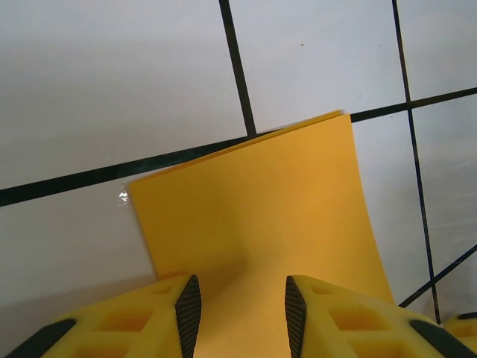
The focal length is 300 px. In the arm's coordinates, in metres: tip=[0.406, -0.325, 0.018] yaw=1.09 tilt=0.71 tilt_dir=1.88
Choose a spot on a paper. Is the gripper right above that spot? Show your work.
Paper: at (260, 216)
Where the gripper would land: (229, 281)
Error right in the picture ~ 0.012 m
Error up in the picture ~ 0.022 m
Picture right, in the arm's axes = (cos(yaw), sin(yaw)) = (cos(1.09), sin(1.09)) = (0.462, 0.887)
Picture up, in the arm's axes = (-sin(yaw), cos(yaw)) = (-0.887, 0.462)
Move = error right * picture right + error up * picture up = 0.012 * (0.462, 0.887) + 0.022 * (-0.887, 0.462) = (-0.014, 0.021) m
New position = tip + move = (0.406, -0.325) + (-0.014, 0.021) = (0.392, -0.304) m
Distance to move = sqrt((-0.014)**2 + 0.021**2) = 0.025 m
Lined up (within 0.02 m)? 0.025 >= 0.02, so no
